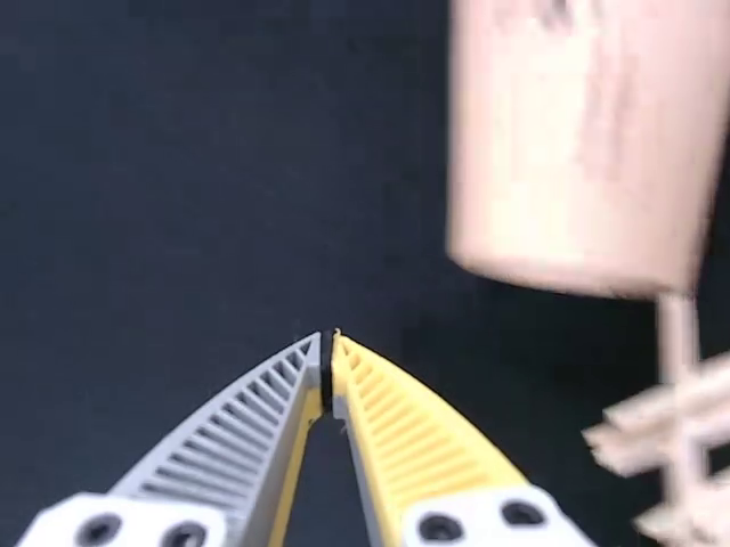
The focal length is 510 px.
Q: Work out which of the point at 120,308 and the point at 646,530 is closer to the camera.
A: the point at 646,530
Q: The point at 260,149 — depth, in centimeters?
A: 21.1 cm
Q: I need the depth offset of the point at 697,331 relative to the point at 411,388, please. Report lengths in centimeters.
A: 4.9 cm
